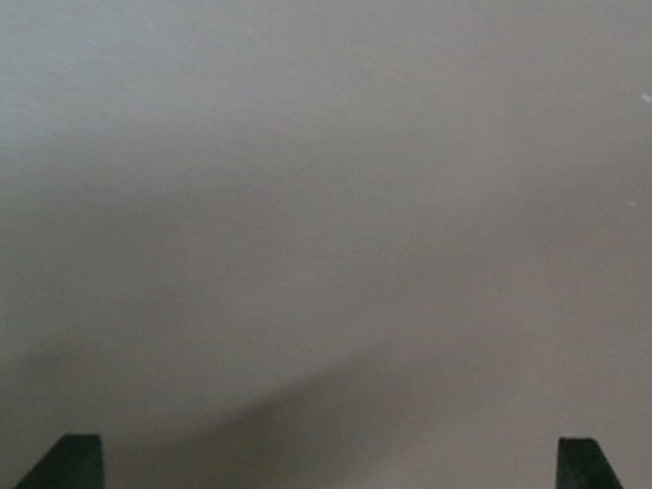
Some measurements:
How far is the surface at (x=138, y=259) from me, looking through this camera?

23.8 centimetres

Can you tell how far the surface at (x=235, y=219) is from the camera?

24.6 centimetres

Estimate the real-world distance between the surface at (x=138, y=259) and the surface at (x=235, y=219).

3.2 centimetres

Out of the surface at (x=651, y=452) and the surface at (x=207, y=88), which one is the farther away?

the surface at (x=651, y=452)

